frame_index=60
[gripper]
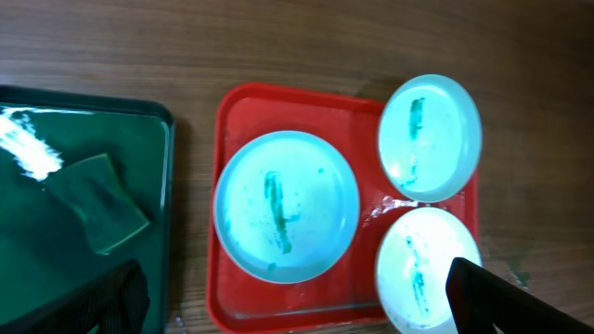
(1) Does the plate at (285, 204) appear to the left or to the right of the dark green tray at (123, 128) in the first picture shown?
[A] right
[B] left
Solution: A
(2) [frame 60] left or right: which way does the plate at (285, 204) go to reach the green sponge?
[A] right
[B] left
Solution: B
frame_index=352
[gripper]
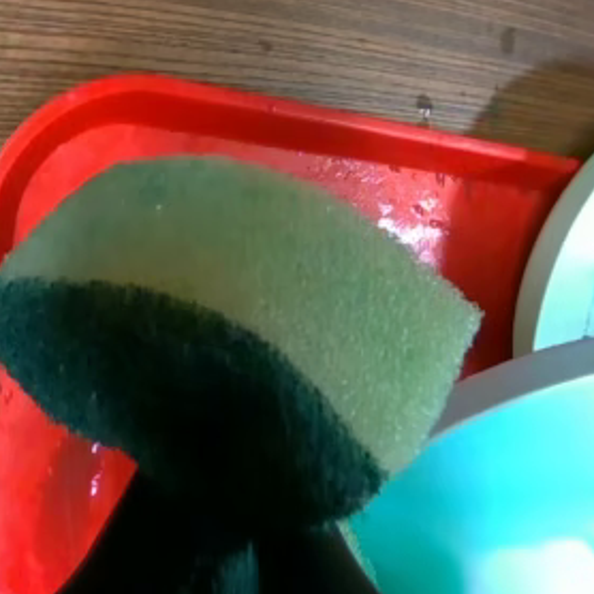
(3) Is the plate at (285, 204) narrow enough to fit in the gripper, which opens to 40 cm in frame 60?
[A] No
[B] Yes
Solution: B
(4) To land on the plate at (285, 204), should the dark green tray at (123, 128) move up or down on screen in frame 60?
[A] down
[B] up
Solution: A
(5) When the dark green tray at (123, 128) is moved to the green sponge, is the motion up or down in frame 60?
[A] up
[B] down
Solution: B
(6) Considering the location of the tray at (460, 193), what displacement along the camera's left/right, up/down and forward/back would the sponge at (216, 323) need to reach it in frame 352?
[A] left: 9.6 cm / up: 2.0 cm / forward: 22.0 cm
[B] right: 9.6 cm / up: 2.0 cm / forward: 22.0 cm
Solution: B
